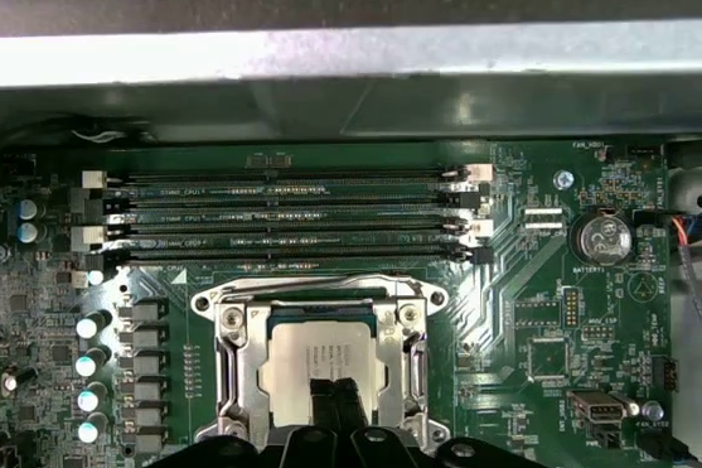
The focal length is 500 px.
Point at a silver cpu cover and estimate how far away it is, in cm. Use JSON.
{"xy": [277, 342], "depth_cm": 19.4}
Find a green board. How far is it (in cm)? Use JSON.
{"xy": [538, 323], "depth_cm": 20.2}
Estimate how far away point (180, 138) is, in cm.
19.7
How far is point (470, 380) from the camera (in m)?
0.202
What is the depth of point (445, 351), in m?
0.202
